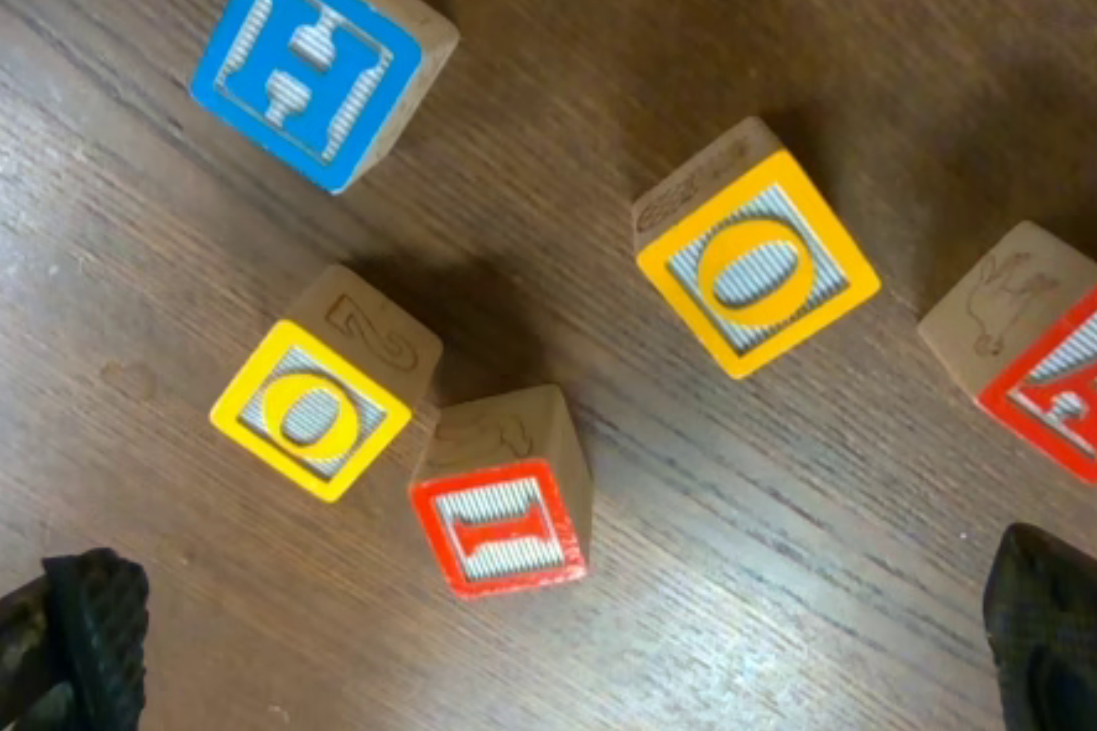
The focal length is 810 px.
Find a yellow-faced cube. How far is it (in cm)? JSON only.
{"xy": [751, 258], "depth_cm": 13.2}
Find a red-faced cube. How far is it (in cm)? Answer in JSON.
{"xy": [503, 489], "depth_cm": 15.6}
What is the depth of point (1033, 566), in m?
0.081
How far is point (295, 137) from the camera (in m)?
0.131
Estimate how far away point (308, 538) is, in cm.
20.5
